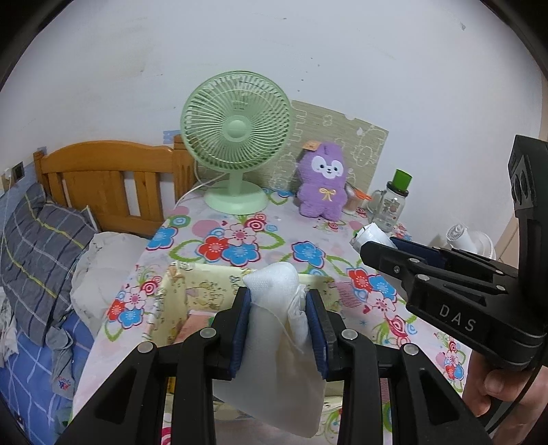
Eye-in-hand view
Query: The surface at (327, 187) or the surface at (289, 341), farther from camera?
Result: The surface at (327, 187).
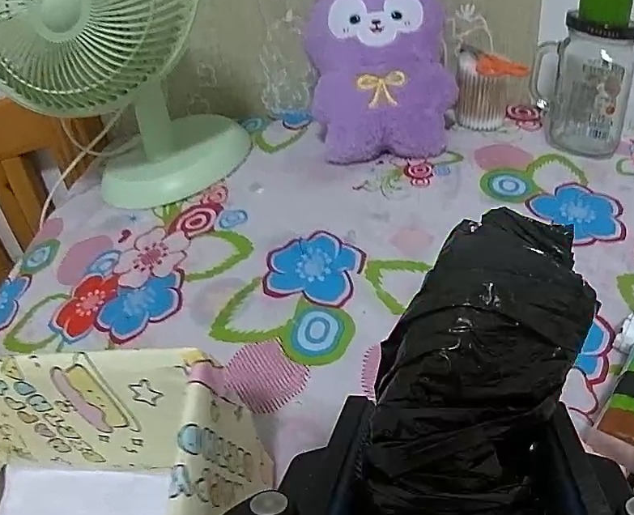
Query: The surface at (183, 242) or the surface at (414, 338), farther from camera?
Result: The surface at (183, 242).
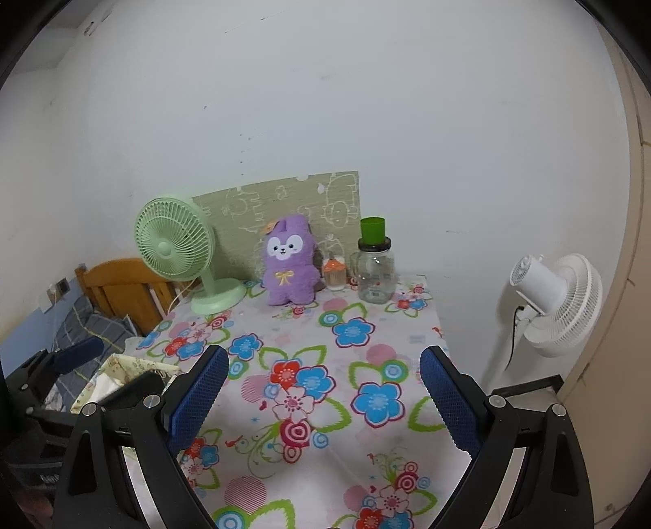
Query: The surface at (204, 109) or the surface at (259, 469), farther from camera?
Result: The surface at (204, 109).
